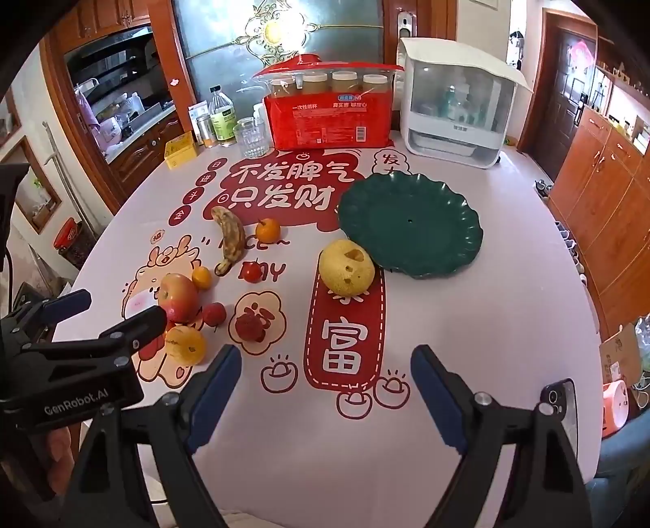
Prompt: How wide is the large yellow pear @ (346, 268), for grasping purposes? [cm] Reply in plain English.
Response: A grasp on the large yellow pear @ (346, 268) requires a jaw opening of about 7.1 centimetres.

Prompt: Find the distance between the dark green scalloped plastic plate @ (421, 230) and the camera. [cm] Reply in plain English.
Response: The depth at the dark green scalloped plastic plate @ (421, 230) is 36.9 centimetres.

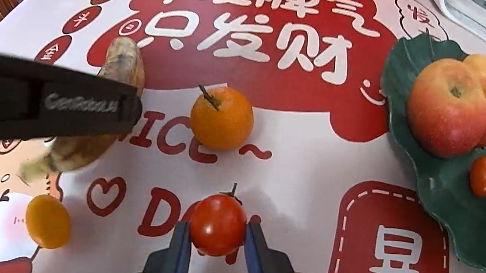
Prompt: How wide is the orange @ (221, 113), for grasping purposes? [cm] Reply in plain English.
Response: A grasp on the orange @ (221, 113) requires a jaw opening of about 3.8 centimetres.

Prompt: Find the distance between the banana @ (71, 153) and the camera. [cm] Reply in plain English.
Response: The depth at the banana @ (71, 153) is 13.4 centimetres.

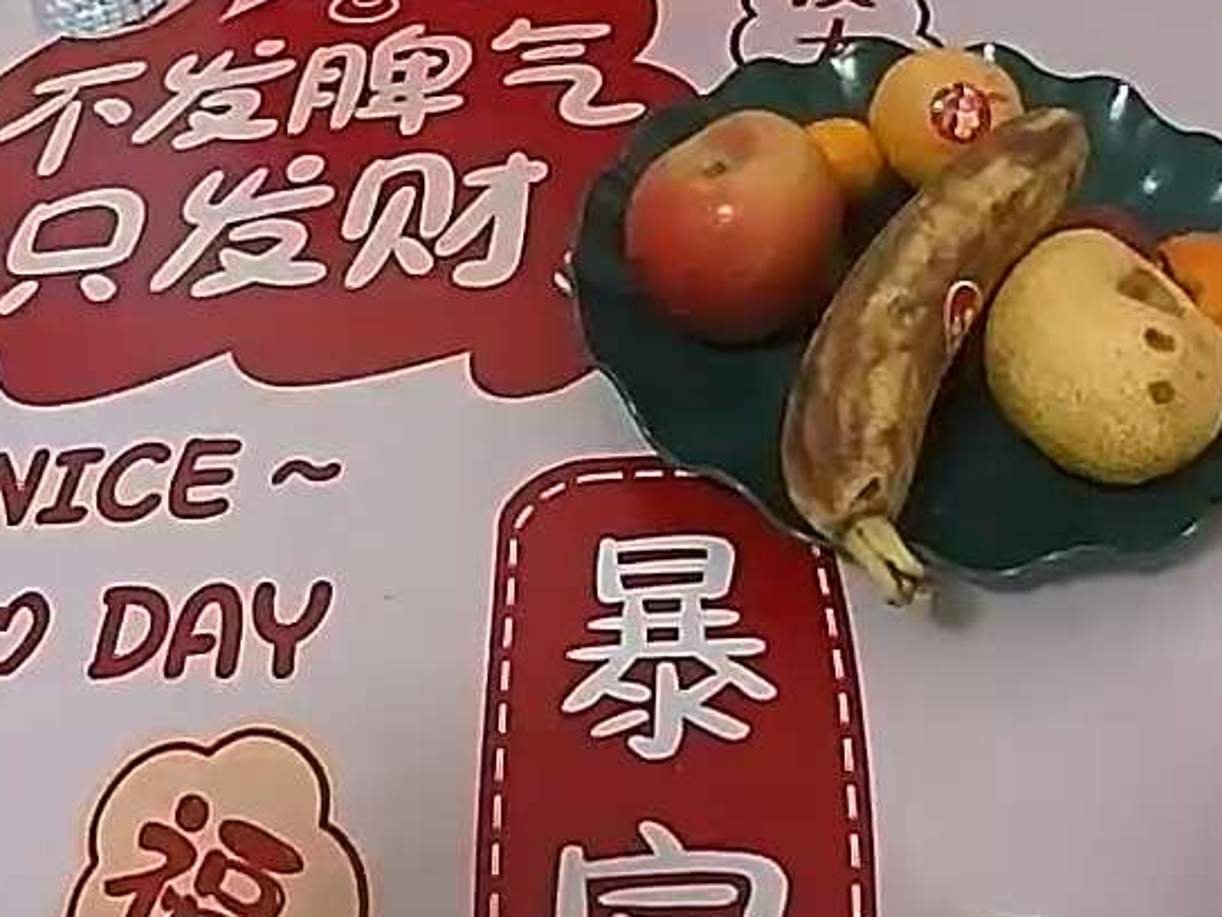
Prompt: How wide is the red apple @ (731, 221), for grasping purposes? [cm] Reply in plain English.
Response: A grasp on the red apple @ (731, 221) requires a jaw opening of about 6.5 centimetres.

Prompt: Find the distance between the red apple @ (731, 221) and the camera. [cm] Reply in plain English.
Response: The depth at the red apple @ (731, 221) is 38.0 centimetres.

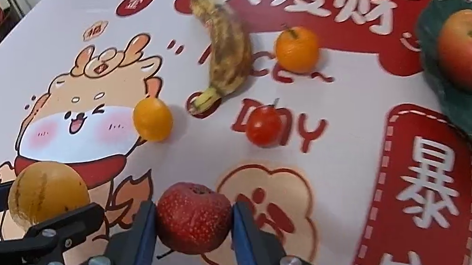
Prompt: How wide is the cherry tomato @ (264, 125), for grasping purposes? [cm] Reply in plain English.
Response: A grasp on the cherry tomato @ (264, 125) requires a jaw opening of about 2.7 centimetres.

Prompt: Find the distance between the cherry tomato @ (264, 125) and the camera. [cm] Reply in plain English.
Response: The depth at the cherry tomato @ (264, 125) is 19.1 centimetres.

